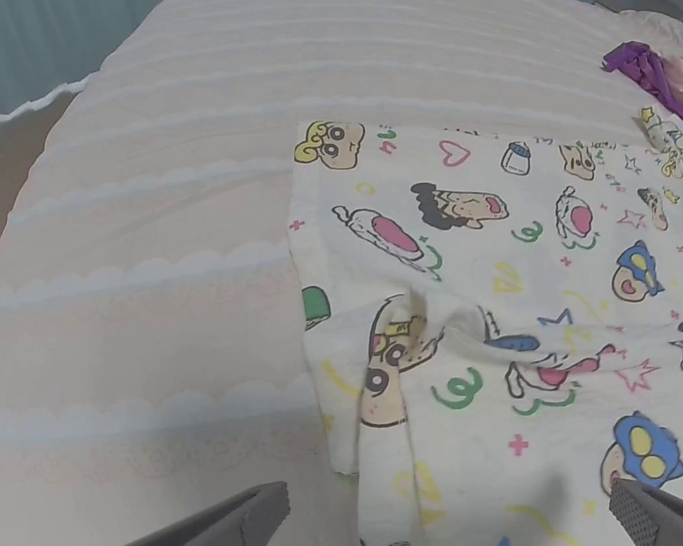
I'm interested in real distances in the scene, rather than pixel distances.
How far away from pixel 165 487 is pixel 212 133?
0.763ft

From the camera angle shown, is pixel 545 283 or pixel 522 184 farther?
pixel 522 184

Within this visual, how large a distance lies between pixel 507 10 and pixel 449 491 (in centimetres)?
81.3

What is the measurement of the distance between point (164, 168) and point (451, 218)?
7.82 inches

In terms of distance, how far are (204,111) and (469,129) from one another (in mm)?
219

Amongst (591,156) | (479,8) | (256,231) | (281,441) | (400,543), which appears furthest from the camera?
(479,8)

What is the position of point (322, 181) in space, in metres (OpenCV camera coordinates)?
(-0.013, -0.057, 0.217)

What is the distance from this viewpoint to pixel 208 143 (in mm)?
251

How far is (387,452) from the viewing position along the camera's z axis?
0.354 feet

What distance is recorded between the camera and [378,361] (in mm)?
134

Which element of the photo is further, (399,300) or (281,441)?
(399,300)

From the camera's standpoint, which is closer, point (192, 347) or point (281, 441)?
point (281, 441)

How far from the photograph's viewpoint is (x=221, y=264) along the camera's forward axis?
187 mm

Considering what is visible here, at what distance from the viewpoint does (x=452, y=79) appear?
1.039ft

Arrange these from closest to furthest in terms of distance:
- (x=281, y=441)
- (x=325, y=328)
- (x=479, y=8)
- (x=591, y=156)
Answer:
(x=281, y=441)
(x=325, y=328)
(x=591, y=156)
(x=479, y=8)

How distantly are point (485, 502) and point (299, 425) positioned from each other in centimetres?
8.0

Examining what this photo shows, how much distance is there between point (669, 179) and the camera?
24.5cm

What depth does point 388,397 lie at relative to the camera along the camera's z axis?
12.1cm

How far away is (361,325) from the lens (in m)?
0.151

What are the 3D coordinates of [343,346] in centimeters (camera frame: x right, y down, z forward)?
(0.0, 3.1, 14.4)

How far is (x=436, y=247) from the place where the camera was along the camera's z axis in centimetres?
18.7

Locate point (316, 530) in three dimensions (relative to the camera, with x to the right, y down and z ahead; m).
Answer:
(-0.015, 0.096, 0.111)

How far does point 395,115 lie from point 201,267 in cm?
18.9
